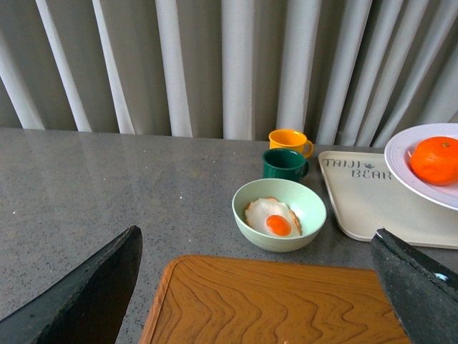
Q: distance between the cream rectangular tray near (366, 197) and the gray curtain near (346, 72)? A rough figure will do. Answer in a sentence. The distance from the cream rectangular tray near (366, 197) to the gray curtain near (346, 72) is 26 cm.
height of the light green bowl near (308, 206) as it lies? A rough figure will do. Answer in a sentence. The light green bowl near (308, 206) stands 5 cm high.
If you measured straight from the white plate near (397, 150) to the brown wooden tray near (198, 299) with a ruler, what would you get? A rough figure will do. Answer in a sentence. The segment joining the white plate near (397, 150) and the brown wooden tray near (198, 299) has a length of 39 cm.
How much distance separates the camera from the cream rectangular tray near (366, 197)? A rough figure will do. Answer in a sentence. From the viewpoint of this photo, the cream rectangular tray near (366, 197) is 51 cm away.
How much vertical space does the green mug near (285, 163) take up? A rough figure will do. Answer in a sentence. As it sits, the green mug near (285, 163) is 6 cm tall.
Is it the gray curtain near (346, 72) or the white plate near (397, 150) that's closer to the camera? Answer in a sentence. Depth-wise, of the gray curtain near (346, 72) and the white plate near (397, 150), the nearer is the white plate.
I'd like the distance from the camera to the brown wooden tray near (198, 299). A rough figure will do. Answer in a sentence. From the viewpoint of this photo, the brown wooden tray near (198, 299) is 32 cm away.
